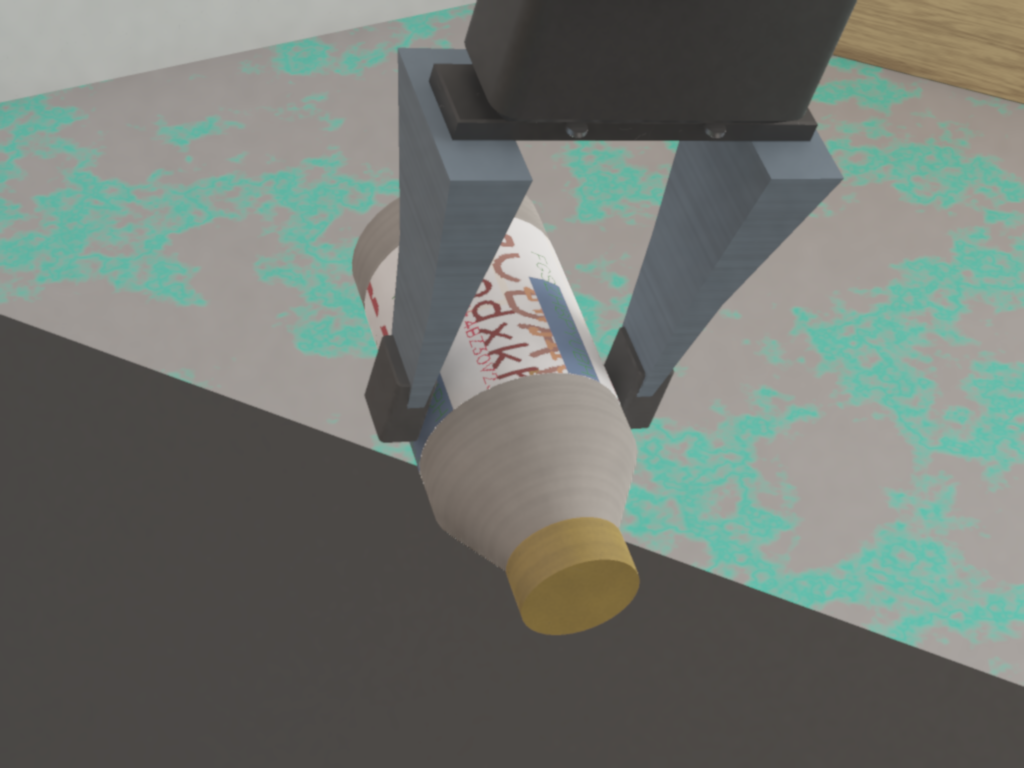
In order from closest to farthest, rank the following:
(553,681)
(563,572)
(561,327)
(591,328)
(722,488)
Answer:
(563,572) → (561,327) → (553,681) → (722,488) → (591,328)

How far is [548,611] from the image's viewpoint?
50.2 centimetres

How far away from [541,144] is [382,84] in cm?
21.7

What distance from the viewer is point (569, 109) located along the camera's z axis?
17.39 inches

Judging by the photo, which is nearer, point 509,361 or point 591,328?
point 509,361

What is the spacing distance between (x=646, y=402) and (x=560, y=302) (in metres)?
0.034

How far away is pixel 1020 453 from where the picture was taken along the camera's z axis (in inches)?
72.67

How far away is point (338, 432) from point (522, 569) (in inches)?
54.36

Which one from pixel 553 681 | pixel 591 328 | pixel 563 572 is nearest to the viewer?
pixel 563 572

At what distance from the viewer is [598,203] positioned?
2.154m

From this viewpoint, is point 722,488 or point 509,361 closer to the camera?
point 509,361

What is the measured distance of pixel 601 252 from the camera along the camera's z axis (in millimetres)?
2086

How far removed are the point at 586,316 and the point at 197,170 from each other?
480 mm

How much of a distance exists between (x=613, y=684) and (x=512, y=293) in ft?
0.950

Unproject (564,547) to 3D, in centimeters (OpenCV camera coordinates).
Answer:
(1.2, 3.9, 49.3)

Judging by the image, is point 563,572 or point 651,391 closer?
point 563,572

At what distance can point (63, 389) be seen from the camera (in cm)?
91.9

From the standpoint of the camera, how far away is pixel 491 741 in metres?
0.760

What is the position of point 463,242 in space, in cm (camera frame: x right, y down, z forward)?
(-1.1, -3.1, 45.8)

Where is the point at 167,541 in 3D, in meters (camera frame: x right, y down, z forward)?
(-0.140, 0.064, 0.843)

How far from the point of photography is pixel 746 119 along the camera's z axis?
0.460 metres

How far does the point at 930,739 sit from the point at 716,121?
0.371 metres

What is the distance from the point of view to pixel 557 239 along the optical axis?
210.3 centimetres
